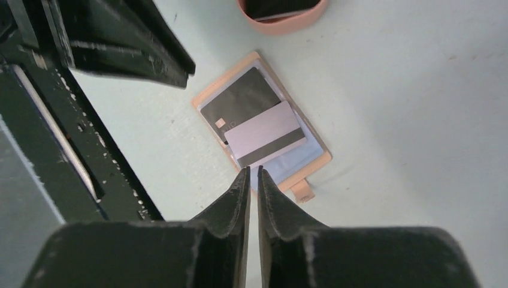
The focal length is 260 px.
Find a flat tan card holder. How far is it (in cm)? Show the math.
Location: (302, 157)
Edges: (222, 76), (311, 199)
Size in pixels = √((311 − 222)² + (199 − 76)²) = 152 px
Actual size ≈ 18.3 cm
Distance from the camera = focal length × actual size / size in pixels = 260 × 18.3 / 152 = 31.3 cm
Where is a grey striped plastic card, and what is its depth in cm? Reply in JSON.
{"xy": [266, 135], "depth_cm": 30.6}
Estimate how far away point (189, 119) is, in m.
0.33
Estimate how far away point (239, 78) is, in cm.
30.4
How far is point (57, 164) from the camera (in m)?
0.36
